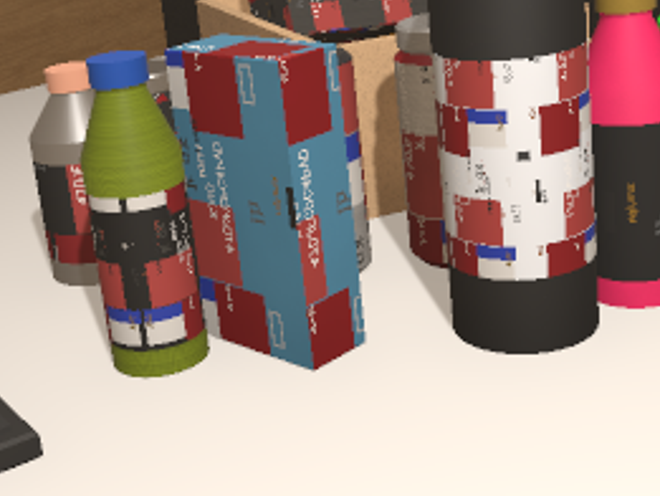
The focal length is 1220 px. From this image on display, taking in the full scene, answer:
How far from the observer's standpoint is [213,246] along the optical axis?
646mm

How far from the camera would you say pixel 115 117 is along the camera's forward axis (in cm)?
59.4

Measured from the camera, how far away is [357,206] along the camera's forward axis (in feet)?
2.36

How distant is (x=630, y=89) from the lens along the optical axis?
2.009 ft

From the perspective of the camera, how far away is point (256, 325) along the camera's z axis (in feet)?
2.10

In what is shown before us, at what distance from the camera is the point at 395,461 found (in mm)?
533

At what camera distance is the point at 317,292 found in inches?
24.10

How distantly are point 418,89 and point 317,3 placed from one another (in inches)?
11.25

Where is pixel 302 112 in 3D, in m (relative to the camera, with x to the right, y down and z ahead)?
(-0.013, -0.065, 0.582)

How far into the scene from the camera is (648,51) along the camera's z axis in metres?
0.61

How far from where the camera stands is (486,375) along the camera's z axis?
0.60m

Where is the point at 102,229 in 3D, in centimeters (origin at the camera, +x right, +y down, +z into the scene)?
(-11.4, -1.0, 61.0)

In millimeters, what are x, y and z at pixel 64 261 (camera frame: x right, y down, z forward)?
(-166, 9, 762)
